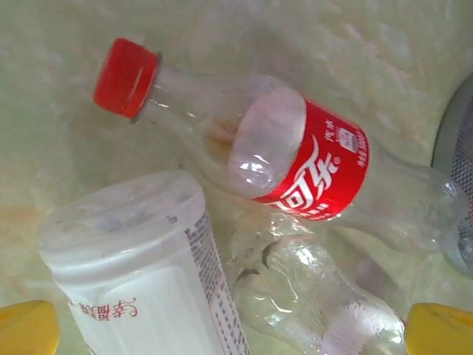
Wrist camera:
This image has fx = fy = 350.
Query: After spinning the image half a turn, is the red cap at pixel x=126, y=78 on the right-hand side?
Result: yes
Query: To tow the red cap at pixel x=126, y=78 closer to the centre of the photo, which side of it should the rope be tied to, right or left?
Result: right
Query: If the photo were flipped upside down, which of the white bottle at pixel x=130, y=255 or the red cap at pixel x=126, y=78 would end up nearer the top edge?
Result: the white bottle
